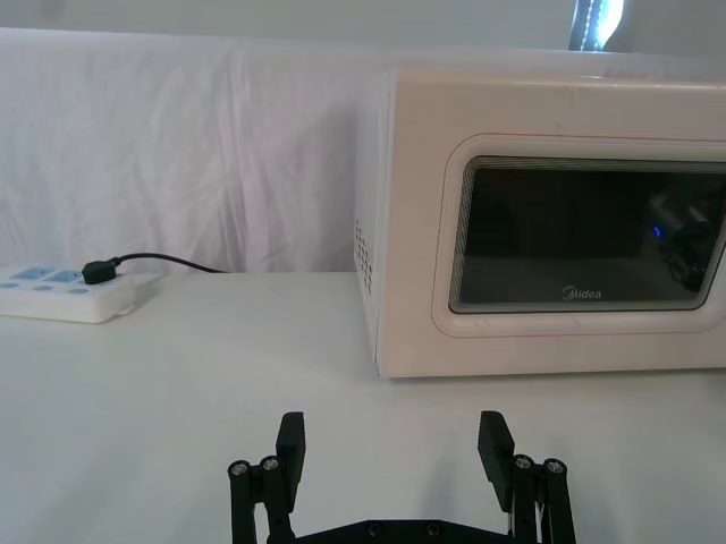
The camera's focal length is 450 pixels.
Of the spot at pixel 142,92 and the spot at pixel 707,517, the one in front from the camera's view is the spot at pixel 707,517.
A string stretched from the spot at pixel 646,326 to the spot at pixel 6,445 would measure 50 centimeters.
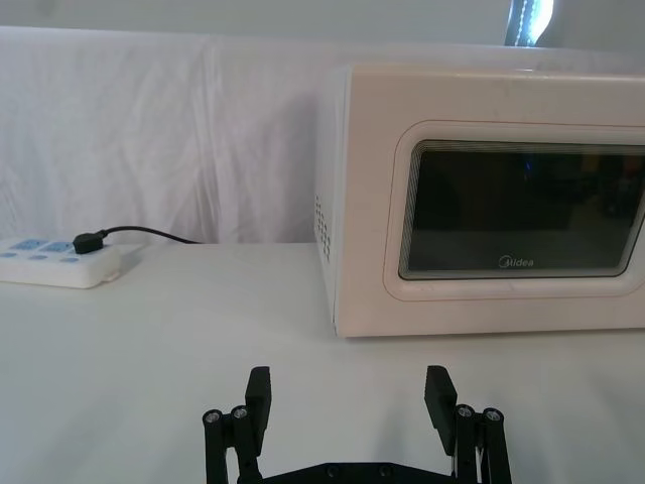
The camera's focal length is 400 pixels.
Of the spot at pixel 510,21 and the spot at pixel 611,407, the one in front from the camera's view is the spot at pixel 611,407.
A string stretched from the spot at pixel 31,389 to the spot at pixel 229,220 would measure 39 centimeters.
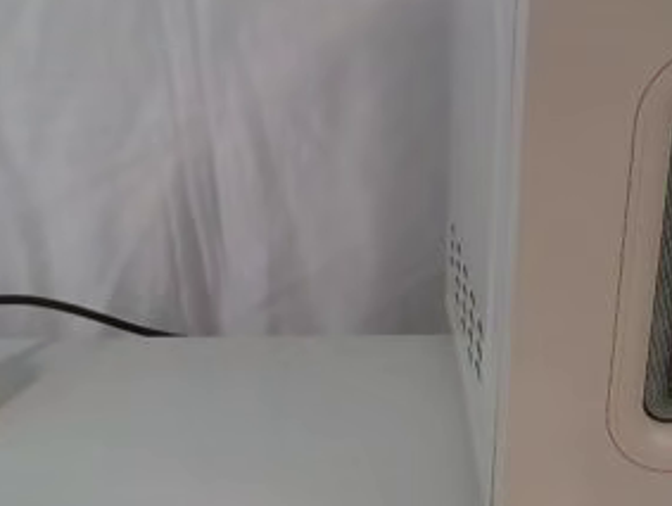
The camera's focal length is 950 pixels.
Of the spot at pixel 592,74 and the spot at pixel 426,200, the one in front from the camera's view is the spot at pixel 592,74.
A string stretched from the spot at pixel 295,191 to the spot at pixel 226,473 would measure 26 centimeters.
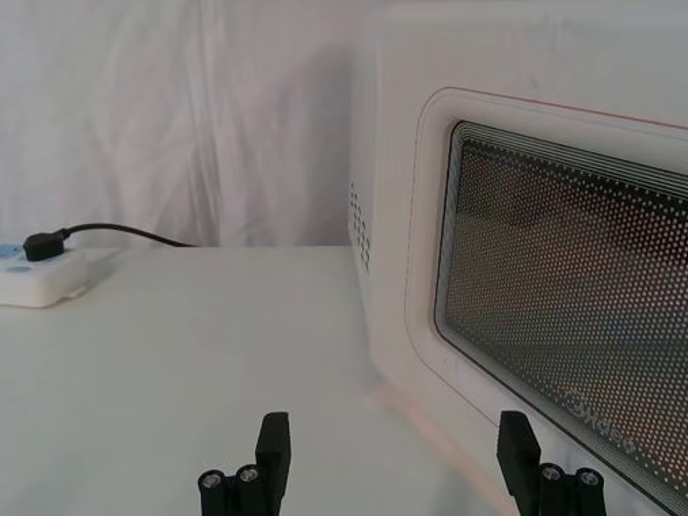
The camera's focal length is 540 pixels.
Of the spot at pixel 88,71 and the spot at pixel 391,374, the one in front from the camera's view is the spot at pixel 391,374.
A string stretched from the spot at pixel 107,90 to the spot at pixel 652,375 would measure 61 centimeters.
